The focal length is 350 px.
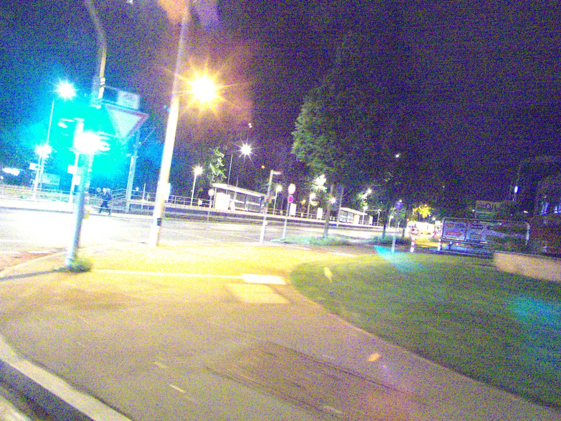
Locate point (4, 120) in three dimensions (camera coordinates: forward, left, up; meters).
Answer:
(41.07, 32.33, 10.11)

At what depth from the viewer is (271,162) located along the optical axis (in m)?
71.7

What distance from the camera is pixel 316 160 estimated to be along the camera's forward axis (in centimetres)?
2374

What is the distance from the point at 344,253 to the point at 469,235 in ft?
65.5

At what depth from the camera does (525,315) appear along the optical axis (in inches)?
192

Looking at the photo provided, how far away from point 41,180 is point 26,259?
123ft

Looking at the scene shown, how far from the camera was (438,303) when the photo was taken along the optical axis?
5513mm

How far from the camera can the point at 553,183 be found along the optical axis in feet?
160

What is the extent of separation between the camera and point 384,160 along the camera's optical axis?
22.9 m

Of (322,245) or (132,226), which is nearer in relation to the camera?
(132,226)

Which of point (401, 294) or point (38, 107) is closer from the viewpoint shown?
point (401, 294)

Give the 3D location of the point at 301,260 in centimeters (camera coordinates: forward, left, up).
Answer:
(1177, -73, -166)

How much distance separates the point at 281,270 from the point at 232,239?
10.7 m

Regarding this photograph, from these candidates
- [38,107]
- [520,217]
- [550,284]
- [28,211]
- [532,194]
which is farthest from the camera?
[532,194]

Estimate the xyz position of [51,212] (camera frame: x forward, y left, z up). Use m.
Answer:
(19.43, 12.80, -0.13)

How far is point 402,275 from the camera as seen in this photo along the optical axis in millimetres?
7408

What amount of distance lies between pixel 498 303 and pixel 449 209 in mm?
54795

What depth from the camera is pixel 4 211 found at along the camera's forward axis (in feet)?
55.2

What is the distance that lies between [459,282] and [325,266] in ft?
13.0

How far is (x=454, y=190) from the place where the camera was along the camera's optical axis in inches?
2273

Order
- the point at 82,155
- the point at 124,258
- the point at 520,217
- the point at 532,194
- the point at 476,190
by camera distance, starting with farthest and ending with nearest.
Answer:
the point at 476,190 > the point at 532,194 > the point at 520,217 > the point at 124,258 > the point at 82,155

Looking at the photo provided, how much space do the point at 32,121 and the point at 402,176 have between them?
42.2 m

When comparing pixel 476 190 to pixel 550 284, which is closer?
pixel 550 284
